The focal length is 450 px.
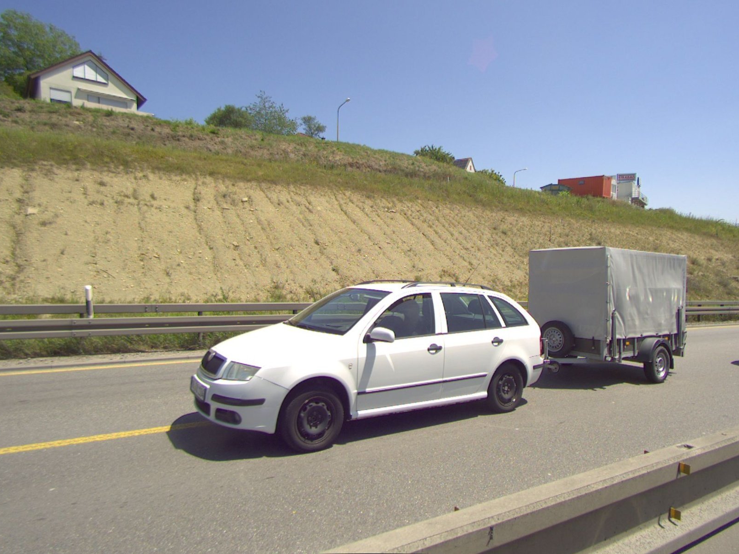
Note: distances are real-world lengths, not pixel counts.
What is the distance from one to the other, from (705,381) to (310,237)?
44.5 ft

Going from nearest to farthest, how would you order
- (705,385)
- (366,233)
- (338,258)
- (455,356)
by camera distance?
(455,356) → (705,385) → (338,258) → (366,233)

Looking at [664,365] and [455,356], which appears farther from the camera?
[664,365]

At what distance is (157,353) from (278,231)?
31.8 feet

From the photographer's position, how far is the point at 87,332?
7.91 meters

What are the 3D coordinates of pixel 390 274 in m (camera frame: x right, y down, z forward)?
(0.78, -0.09, 17.35)

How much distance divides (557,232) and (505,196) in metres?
4.43

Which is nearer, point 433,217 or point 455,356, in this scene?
point 455,356

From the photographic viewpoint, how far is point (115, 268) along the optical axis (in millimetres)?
12895

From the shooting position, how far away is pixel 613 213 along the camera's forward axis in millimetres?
37303

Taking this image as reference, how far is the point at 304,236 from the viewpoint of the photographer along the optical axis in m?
17.6

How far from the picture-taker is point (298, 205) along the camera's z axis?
64.7ft

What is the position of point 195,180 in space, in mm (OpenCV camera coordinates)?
(-7066, -3770, 18631)

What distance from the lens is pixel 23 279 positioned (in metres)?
11.5

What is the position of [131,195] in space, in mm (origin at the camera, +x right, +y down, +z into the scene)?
(-8428, -2762, 16292)

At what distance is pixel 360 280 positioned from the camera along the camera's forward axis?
16397 millimetres

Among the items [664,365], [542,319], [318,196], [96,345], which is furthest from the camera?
[318,196]

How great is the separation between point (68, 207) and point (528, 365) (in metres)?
14.9

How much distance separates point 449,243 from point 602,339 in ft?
47.8

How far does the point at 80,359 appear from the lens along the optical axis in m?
7.40

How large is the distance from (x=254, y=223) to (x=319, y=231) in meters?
2.61

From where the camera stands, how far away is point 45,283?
459 inches

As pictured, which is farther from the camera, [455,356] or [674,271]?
[674,271]
